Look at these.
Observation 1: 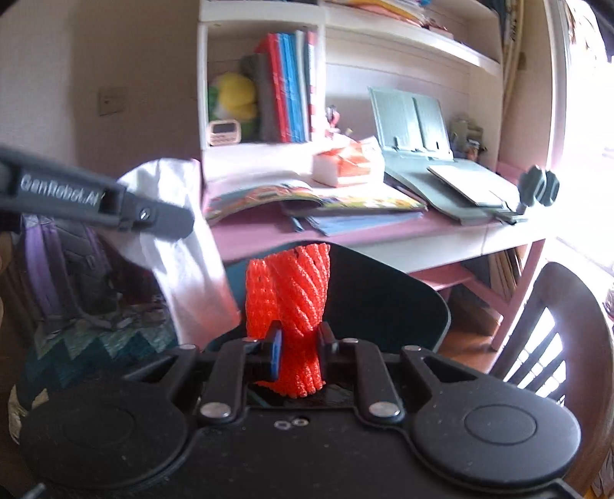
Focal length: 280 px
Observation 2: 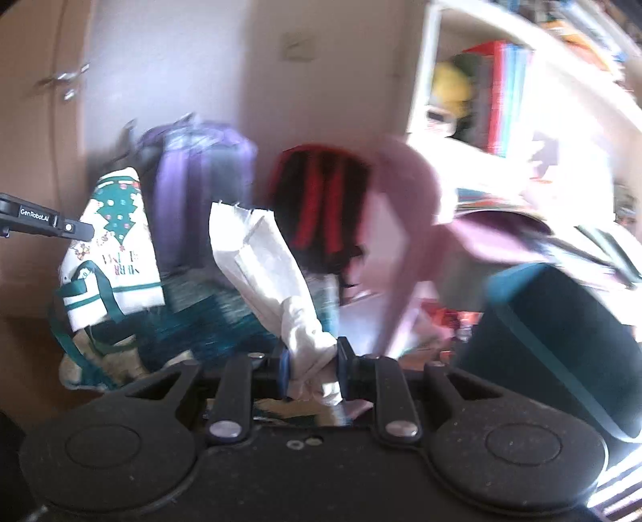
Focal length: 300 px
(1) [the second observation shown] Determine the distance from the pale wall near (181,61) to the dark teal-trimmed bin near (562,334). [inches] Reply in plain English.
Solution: I get 42.3 inches.
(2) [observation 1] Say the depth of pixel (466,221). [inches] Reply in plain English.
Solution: About 18.8 inches.
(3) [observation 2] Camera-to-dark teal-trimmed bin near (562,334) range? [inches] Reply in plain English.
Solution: Depth: 11.6 inches.
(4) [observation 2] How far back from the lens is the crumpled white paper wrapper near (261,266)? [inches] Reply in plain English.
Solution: Close to 5.8 inches.
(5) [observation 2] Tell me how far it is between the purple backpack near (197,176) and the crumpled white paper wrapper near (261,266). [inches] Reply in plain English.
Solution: Around 22.7 inches.
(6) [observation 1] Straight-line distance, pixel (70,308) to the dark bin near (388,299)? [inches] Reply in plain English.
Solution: approx 32.8 inches
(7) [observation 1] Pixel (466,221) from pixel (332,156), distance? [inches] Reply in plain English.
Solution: The distance is about 11.3 inches.
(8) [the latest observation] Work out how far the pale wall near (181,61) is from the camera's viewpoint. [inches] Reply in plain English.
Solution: It's roughly 25.9 inches from the lens.
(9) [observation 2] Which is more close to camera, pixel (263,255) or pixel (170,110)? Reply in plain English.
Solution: The nearer one is pixel (263,255).
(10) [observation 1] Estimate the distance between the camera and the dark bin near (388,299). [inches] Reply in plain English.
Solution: That's 13.4 inches.
